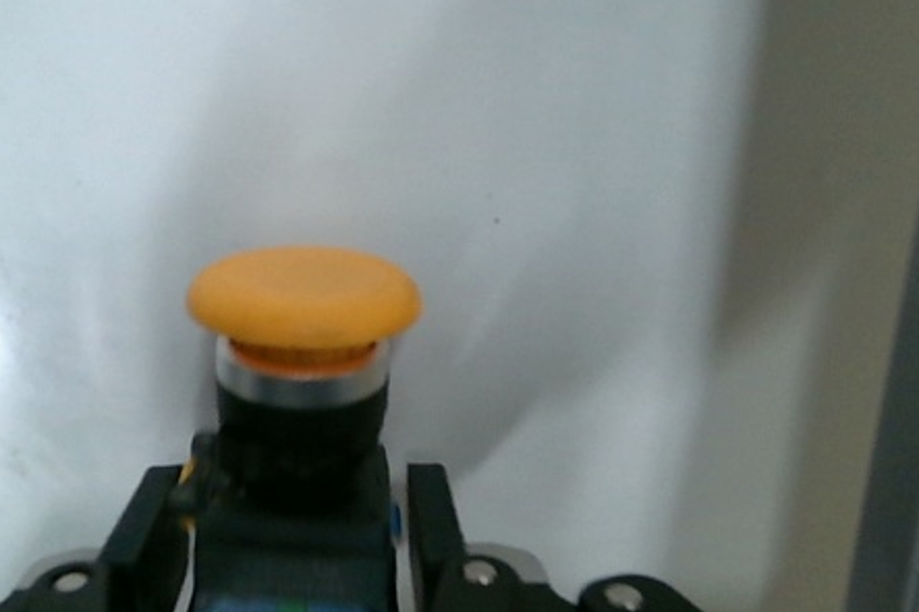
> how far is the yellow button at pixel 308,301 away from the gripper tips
About 2.2 inches
